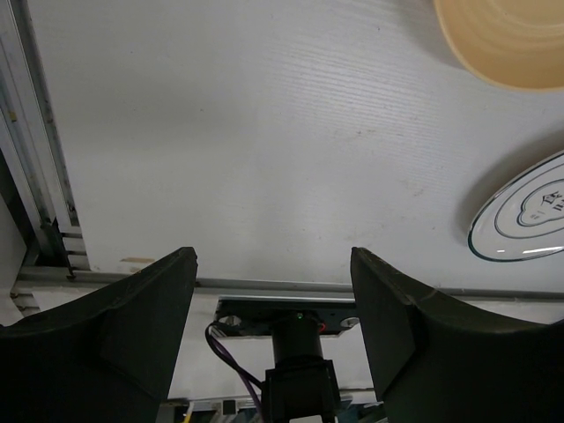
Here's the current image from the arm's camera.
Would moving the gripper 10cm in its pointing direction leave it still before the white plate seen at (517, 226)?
Yes

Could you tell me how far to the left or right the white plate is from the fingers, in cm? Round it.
25cm to the right

